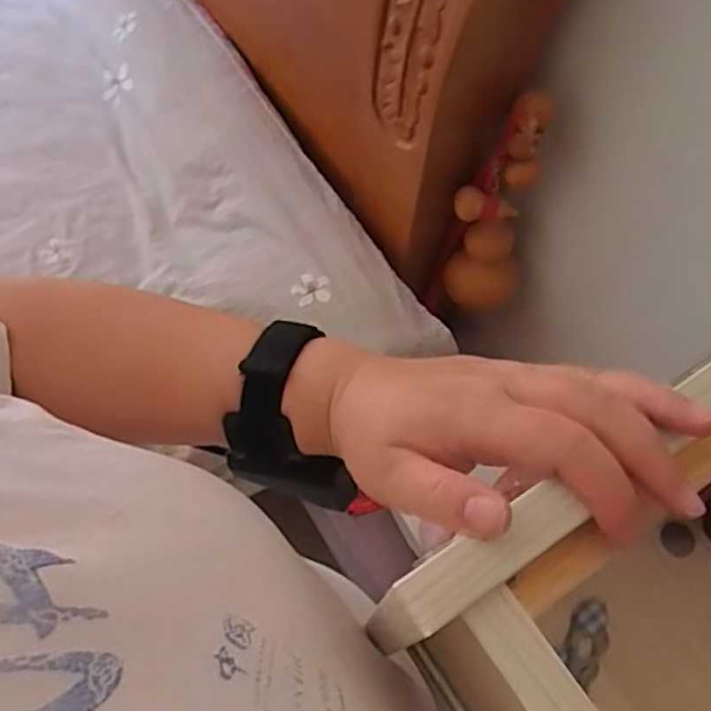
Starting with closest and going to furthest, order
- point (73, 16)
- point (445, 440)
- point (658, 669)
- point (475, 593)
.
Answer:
point (475, 593) → point (445, 440) → point (658, 669) → point (73, 16)

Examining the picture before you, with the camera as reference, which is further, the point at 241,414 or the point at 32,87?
the point at 32,87

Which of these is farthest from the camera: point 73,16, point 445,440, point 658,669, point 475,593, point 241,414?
point 73,16

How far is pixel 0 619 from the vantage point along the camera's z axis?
0.606 feet

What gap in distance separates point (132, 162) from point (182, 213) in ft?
0.444

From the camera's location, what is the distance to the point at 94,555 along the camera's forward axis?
218 millimetres

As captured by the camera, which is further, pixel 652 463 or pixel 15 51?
pixel 15 51

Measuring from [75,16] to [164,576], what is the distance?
122.4 centimetres

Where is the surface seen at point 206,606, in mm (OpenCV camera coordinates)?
(-50, 84, 228)

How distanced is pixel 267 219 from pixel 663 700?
70.0 centimetres

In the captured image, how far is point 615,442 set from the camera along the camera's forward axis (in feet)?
0.791

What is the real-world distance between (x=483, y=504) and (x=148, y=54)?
1.035 meters

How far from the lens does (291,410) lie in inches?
12.15

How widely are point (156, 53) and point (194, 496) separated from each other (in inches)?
37.69

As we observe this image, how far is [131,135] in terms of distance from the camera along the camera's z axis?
1.021 metres

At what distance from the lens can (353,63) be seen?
125.7 cm

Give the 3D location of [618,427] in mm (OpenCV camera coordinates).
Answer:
(93, 25, 243)

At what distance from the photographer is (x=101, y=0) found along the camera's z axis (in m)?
1.123

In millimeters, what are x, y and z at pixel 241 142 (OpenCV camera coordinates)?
(-159, -298, 933)

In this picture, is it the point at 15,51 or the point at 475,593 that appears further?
the point at 15,51

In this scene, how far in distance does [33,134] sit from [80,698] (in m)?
1.095

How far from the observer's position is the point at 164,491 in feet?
0.854

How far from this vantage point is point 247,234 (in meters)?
0.898
